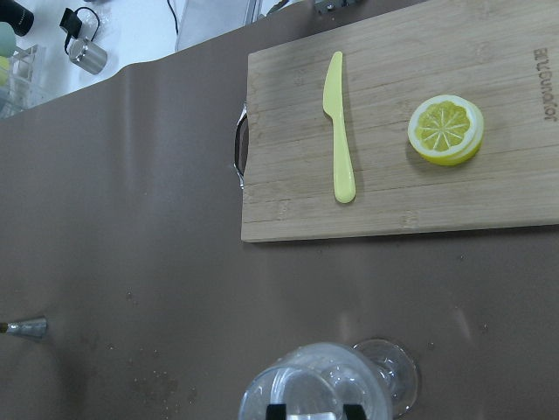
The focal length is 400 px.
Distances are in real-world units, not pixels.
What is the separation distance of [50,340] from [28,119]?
1.350ft

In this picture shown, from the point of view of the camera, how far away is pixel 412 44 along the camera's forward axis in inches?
16.27

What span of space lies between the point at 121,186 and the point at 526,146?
50.6 centimetres

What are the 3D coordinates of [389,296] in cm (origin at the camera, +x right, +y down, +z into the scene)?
(10.5, 8.3, 38.6)

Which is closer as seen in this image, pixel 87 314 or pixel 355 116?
pixel 355 116

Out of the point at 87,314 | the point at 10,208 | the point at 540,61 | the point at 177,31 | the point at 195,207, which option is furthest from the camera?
the point at 177,31

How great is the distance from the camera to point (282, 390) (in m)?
0.207

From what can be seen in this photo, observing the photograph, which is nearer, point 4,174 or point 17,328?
point 17,328

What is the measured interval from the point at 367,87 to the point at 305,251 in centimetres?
18.5

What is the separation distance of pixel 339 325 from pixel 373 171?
0.157 m

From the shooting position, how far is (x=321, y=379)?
0.666ft

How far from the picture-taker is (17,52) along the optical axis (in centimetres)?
98.5

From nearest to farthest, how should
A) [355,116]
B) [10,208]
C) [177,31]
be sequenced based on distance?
1. [355,116]
2. [10,208]
3. [177,31]

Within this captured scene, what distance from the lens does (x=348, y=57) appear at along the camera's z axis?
444 mm

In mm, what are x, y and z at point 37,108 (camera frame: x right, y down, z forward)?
(-445, -183, 739)

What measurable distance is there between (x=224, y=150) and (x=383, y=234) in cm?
23.3

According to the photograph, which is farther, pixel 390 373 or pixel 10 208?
pixel 10 208

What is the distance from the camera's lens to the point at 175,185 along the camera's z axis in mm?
542

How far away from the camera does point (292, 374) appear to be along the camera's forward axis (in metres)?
0.208

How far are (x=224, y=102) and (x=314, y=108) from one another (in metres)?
0.143

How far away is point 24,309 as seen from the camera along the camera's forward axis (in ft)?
2.075

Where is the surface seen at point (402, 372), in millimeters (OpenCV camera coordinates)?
(109, 147, 363)

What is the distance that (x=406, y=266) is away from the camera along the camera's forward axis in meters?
0.385
